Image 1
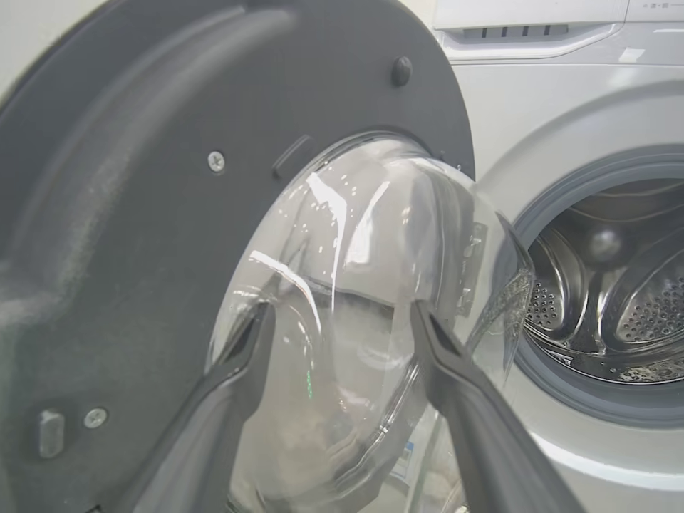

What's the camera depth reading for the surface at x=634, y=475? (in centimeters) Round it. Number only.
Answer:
44
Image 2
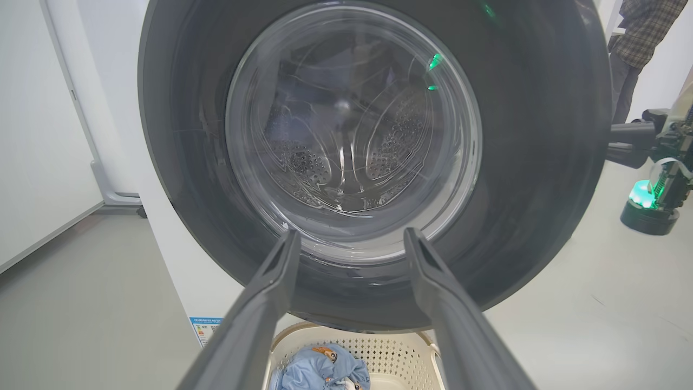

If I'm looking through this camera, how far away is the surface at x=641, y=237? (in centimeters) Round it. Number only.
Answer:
99
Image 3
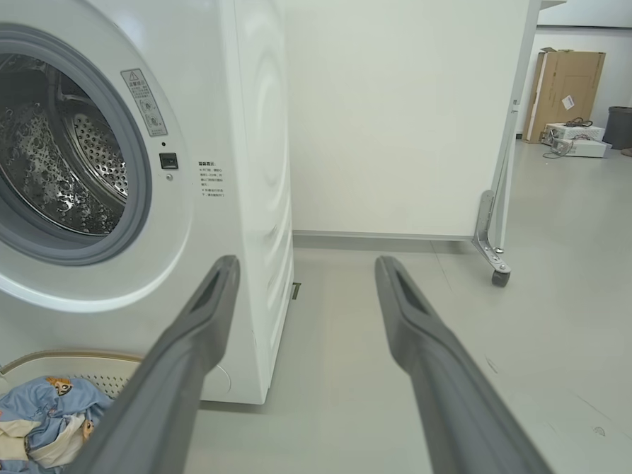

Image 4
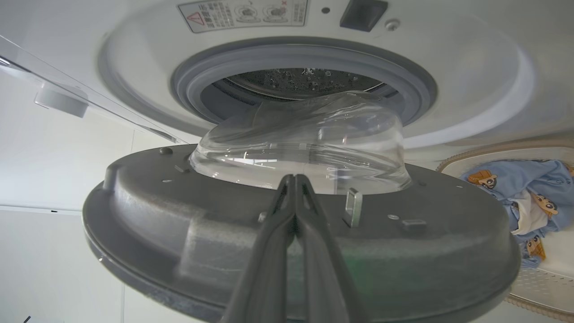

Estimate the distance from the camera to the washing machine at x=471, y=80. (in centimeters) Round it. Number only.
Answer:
18
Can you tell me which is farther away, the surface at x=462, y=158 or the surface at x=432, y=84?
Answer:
surface at x=462, y=158
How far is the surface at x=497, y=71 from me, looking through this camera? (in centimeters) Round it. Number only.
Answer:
16
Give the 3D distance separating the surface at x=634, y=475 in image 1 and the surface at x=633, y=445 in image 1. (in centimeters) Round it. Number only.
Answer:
4
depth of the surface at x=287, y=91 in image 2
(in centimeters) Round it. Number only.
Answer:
35
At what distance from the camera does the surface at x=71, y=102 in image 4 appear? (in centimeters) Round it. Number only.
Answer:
28
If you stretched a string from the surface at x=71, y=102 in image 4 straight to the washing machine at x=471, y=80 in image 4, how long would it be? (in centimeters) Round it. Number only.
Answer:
46
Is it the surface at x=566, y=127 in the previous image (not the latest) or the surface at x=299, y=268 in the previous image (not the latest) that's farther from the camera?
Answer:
surface at x=566, y=127 in the previous image (not the latest)
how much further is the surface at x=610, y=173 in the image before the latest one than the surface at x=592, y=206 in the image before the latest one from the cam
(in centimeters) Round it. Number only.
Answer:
45
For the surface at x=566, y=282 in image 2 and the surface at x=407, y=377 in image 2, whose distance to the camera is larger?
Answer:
surface at x=566, y=282 in image 2
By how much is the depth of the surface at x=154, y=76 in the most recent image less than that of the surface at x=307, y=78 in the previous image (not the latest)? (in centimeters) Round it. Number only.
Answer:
71
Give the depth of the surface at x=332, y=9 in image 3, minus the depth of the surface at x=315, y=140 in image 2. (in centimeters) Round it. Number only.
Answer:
48
